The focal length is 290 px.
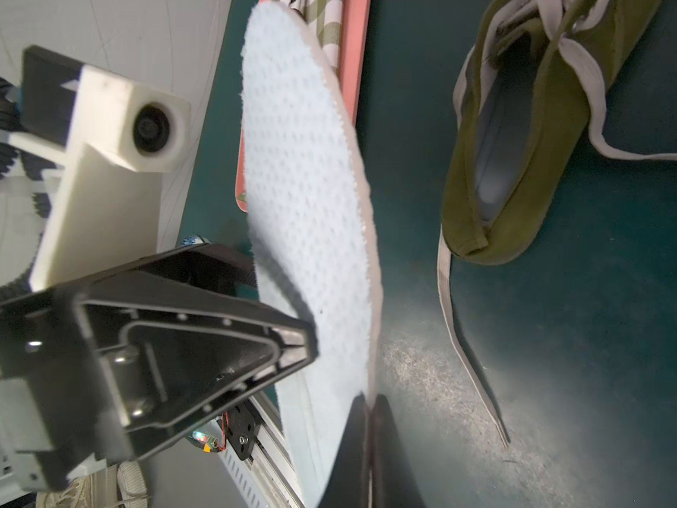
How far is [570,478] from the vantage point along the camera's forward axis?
198 mm

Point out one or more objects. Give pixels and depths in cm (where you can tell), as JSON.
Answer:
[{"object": "shoe", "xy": [524, 129]}, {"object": "insole", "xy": [309, 197], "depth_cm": 9.5}]

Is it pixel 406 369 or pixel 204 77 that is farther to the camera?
pixel 204 77

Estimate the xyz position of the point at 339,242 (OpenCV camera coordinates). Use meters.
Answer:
(0.001, -0.003, 0.086)

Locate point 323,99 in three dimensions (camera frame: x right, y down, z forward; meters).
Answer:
(-0.004, -0.039, 0.080)

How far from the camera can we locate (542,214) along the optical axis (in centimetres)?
18.8

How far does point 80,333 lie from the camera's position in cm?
10.6

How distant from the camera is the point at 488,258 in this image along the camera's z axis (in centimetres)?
20.3

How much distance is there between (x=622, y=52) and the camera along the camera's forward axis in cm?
17.0

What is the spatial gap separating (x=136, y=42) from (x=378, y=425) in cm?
66.0

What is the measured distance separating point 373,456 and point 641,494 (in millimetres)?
234

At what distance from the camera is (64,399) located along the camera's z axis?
109mm

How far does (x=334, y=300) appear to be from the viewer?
0.313ft

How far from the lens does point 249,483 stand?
0.414 m

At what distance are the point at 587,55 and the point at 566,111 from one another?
0.089 ft

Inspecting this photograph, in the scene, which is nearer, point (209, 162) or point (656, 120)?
point (656, 120)

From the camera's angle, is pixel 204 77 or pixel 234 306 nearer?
pixel 234 306

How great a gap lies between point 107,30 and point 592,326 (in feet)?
2.352
